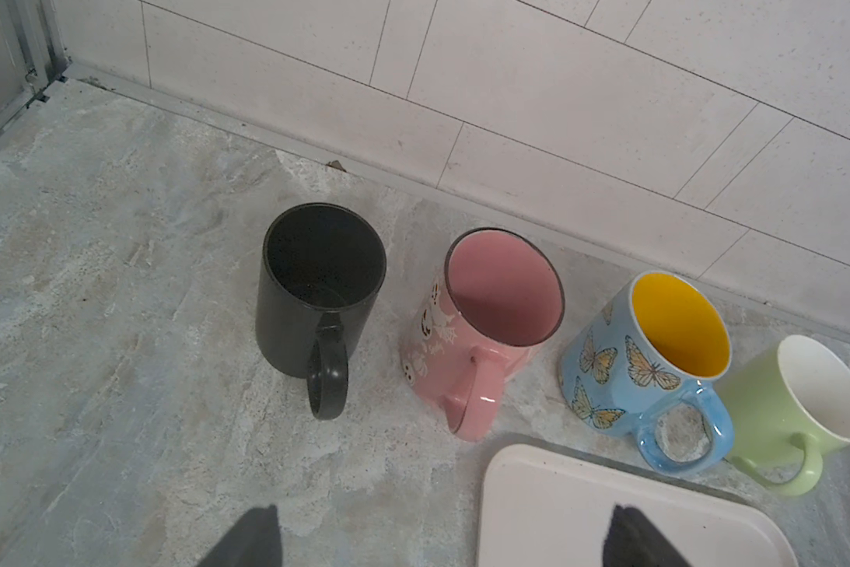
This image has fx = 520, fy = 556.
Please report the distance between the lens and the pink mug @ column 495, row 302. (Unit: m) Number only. 0.400
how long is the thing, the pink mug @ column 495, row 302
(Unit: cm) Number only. 13.4
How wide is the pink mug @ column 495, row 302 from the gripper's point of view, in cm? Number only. 7.5
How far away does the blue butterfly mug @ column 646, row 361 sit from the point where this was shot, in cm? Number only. 36.6
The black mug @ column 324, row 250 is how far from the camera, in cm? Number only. 38.9
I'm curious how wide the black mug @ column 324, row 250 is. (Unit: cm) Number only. 6.8
